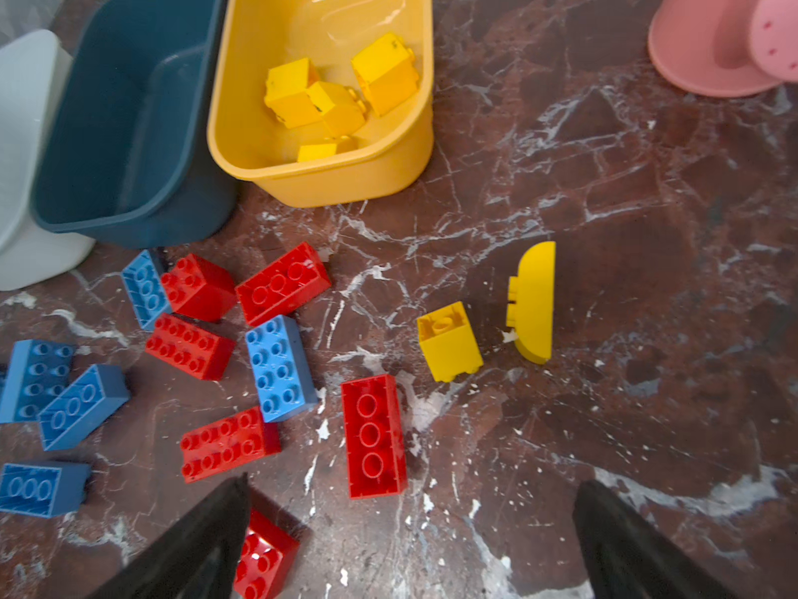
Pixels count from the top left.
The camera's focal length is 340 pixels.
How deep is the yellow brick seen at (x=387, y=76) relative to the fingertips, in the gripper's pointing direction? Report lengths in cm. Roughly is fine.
24 cm ahead.
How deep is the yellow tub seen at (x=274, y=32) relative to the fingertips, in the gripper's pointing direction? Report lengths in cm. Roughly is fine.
32 cm ahead.
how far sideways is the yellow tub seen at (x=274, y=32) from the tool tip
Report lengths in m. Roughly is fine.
It's 0.12 m left.
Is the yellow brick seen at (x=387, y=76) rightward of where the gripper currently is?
No.
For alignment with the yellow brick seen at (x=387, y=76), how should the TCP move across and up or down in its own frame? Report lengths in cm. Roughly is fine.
It's 1 cm left and 12 cm up in the gripper's frame.
